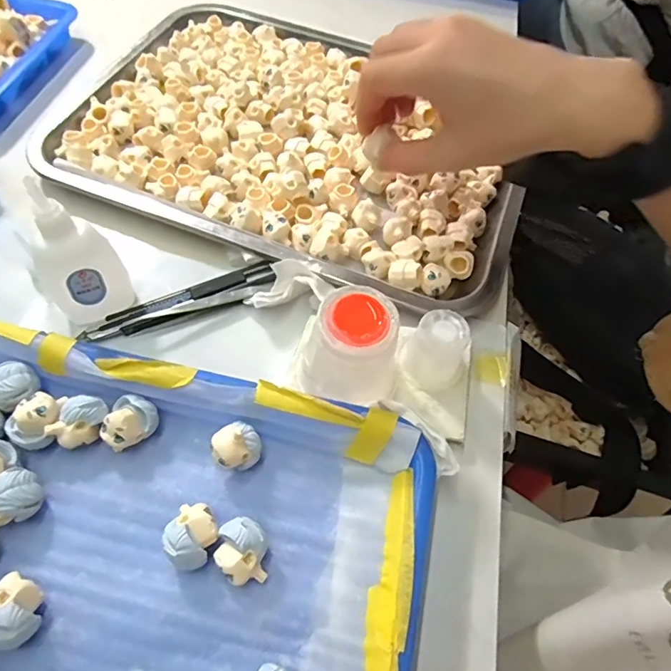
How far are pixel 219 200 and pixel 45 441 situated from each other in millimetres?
185

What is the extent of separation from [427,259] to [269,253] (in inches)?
4.23

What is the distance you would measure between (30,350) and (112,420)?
64mm

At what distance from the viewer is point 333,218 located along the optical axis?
1.104 ft

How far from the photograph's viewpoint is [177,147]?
1.180 feet

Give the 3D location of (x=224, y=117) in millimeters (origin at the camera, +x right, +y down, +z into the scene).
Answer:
(-89, -173, 384)

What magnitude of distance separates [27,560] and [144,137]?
0.946 feet

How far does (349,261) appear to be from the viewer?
338 millimetres

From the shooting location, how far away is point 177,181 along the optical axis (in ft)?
1.130

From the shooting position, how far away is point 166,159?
0.355 m

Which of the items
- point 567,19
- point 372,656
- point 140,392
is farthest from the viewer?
point 567,19

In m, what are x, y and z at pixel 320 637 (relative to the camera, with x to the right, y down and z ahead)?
(-0.007, 0.136, 0.219)

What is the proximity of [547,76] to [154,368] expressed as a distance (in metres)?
0.239

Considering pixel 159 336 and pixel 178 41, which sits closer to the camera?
pixel 159 336

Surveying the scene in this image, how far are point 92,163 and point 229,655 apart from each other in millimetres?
324

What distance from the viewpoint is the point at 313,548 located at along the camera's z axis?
24.1 centimetres

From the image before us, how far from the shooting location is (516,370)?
30.8 centimetres

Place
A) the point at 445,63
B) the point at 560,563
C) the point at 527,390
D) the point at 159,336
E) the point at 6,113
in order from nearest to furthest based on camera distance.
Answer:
the point at 445,63 < the point at 159,336 < the point at 560,563 < the point at 6,113 < the point at 527,390

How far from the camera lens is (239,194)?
34.7 centimetres

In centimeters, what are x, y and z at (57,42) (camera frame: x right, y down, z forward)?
(-25.0, -26.4, 43.2)

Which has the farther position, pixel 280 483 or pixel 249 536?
pixel 280 483

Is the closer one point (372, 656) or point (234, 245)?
point (372, 656)

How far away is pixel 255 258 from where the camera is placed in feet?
1.052
